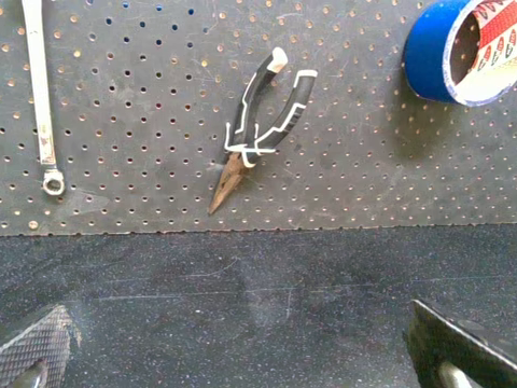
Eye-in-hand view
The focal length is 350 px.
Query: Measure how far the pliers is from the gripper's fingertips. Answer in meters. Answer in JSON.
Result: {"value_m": 0.241}
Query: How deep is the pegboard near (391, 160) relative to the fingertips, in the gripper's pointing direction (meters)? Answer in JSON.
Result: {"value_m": 0.295}
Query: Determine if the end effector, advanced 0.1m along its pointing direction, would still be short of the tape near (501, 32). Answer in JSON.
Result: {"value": true}
